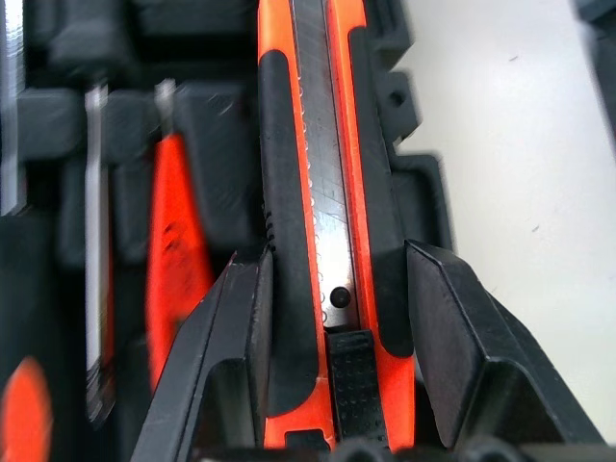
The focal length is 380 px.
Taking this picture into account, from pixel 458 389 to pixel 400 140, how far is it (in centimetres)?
7.3

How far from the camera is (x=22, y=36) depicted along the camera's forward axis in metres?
0.110

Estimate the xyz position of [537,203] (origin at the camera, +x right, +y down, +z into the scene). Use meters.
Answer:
(0.091, -0.012, 0.149)

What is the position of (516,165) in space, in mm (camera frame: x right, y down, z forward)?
(84, -27, 151)

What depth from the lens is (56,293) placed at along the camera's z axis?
99mm

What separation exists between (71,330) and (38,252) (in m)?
0.023

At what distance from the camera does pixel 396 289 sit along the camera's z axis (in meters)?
0.099

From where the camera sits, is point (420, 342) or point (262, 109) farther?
point (262, 109)

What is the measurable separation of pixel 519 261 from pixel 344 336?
3.44 inches

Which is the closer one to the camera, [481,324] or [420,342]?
[481,324]

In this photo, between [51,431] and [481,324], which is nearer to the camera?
[481,324]

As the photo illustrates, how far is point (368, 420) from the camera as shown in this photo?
9.1cm

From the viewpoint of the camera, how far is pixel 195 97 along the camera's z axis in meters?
0.110

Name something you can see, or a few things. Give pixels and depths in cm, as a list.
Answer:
- orange-and-black utility knife (322, 193): 10.7 cm

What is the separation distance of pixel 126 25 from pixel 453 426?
138 millimetres

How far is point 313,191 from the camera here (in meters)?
0.107

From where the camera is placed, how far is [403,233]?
0.340 ft

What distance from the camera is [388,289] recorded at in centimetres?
9.9
